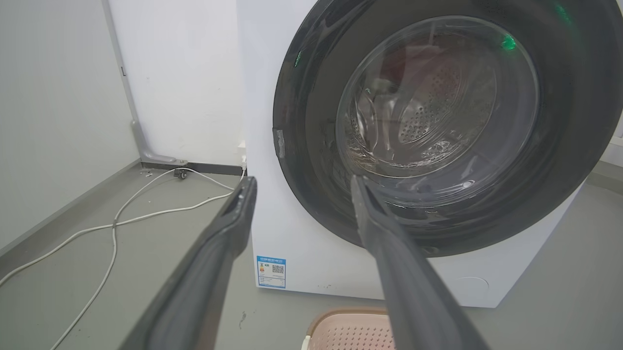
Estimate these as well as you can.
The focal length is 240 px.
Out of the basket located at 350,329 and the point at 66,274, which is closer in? the basket located at 350,329
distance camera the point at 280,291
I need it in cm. ~67.5 cm
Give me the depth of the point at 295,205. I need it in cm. ~48.7 cm
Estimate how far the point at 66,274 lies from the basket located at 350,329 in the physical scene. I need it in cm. ~83.5 cm
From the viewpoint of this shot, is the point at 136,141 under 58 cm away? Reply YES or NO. NO
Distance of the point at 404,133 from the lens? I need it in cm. ~44.4 cm
